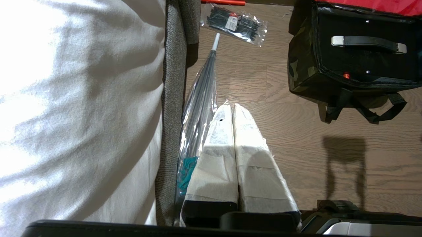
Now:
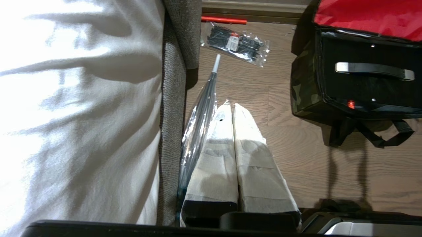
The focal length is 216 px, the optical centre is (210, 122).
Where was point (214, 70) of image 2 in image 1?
[213, 48]
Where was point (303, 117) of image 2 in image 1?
[300, 93]
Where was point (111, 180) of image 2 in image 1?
[121, 97]
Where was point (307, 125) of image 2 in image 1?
[304, 102]
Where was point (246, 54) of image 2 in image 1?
[244, 33]
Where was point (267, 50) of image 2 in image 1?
[265, 30]
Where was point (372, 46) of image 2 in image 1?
[367, 21]
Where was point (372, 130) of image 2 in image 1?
[367, 107]
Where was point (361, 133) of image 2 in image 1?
[356, 109]
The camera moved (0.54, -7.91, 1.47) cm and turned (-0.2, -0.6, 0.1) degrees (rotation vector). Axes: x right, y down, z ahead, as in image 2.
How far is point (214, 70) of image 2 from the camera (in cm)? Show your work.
In image 1: (213, 48)
Lens distortion: small
With the camera's turn undone = (213, 48) rotated by (0.2, 0.6, -0.1) degrees = (215, 47)
Parallax in y = 47 - 70 = -23 px
Pixels from centre = 47 - 122 = -75 px
Depth = (focal length × move down - pixels from centre × move ahead) / parallax = (216 × (-7.91) - (-75) × 1.47) / (-23) = (-1708.56 - (-110.25)) / (-23) = -1598.31 / (-23) = 69.5 cm
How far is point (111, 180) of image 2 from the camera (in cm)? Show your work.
In image 1: (121, 97)
Lens distortion: small
With the camera's turn undone = (121, 97) rotated by (0.2, 0.6, -0.1) degrees = (124, 96)
Parallax in y = 96 - 180 = -84 px
Pixels from centre = 96 - 122 = -26 px
Depth = (focal length × move down - pixels from centre × move ahead) / parallax = (216 × (-7.91) - (-26) × 1.47) / (-84) = (-1708.56 - (-38.22)) / (-84) = -1670.34 / (-84) = 19.9 cm
